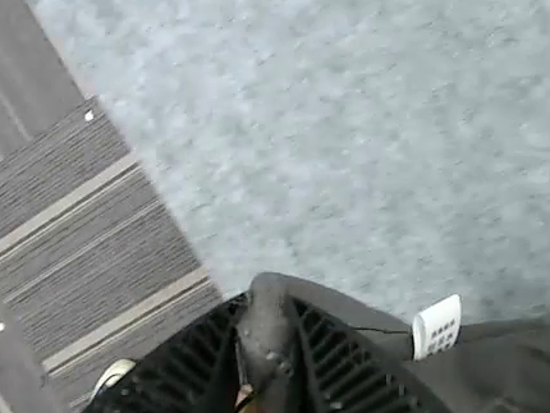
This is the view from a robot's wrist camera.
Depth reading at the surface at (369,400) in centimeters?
Approx. 9.2 cm
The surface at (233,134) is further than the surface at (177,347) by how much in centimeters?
Approx. 17.6 cm
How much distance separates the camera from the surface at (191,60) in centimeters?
Approx. 28.5 cm
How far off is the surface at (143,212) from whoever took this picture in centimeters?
Approx. 93.4 cm
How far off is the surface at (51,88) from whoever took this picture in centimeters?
Approx. 95.1 cm
